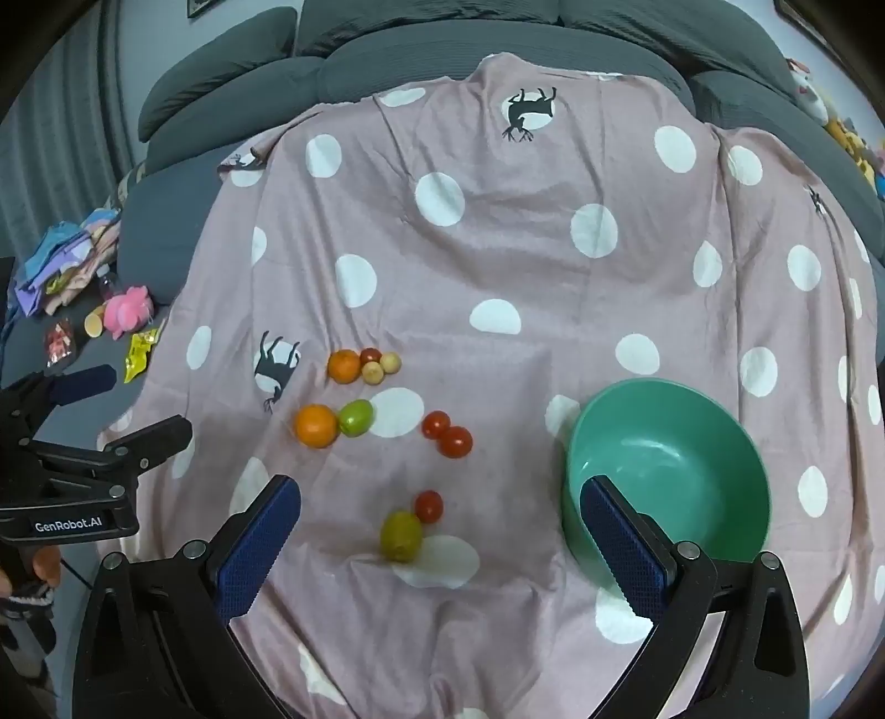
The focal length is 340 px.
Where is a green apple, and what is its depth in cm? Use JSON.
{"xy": [357, 417], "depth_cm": 34.2}
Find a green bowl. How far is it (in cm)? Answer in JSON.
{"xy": [719, 415], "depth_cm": 24.8}
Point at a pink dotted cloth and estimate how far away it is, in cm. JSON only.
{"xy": [498, 265], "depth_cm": 42.0}
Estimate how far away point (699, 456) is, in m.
0.272
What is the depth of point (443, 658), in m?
0.189
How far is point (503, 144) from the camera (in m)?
0.342
